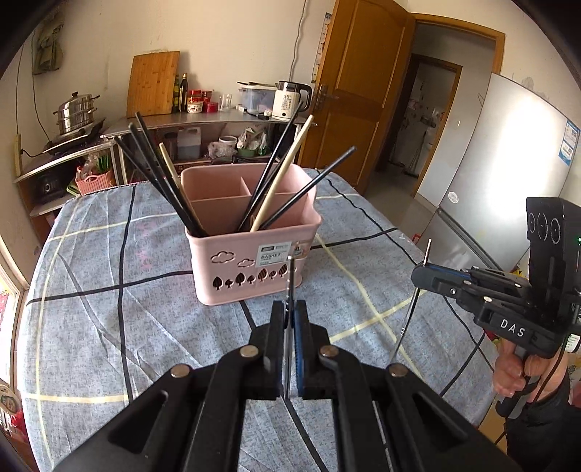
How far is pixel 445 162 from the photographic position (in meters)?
2.064

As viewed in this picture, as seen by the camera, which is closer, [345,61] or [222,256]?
[222,256]

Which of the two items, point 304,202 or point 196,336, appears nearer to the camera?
point 196,336

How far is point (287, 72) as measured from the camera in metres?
1.253

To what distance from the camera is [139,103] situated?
0.922 meters

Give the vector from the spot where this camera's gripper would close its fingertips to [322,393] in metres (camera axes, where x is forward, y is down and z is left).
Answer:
(-0.064, 0.016, -0.013)

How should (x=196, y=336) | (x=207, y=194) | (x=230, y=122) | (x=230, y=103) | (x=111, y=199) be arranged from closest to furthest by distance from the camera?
1. (x=196, y=336)
2. (x=207, y=194)
3. (x=111, y=199)
4. (x=230, y=122)
5. (x=230, y=103)

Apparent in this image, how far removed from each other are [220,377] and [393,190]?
9.942 feet

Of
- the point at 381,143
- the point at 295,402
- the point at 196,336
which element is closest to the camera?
the point at 295,402

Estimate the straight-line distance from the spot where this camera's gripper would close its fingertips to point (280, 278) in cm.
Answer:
16.2

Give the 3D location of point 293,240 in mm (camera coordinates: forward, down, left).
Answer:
(246, -10, -7)

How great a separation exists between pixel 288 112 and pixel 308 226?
112.1cm

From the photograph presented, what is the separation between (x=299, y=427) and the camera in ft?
0.569

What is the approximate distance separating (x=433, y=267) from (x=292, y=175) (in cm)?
20.5

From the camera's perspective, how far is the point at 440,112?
2.574 m

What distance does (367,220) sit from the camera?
47.6 cm

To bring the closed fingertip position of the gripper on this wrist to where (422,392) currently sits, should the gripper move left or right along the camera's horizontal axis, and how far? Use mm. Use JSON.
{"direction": "right", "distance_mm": 44}

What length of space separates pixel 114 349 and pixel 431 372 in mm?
411

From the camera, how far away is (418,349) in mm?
256

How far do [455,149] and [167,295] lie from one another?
2966mm

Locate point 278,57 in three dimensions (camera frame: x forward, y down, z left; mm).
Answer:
(1143, -1359, 63)

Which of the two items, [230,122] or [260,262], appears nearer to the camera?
[260,262]

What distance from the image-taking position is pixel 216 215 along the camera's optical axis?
0.768 ft

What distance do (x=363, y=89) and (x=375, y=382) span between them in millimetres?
1737

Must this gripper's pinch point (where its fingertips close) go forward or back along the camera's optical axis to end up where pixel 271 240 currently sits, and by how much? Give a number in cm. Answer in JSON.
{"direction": "forward", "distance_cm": 10.1}

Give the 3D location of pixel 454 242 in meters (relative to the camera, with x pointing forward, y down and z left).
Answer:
(0.828, -0.032, -0.777)

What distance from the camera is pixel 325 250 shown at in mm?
376
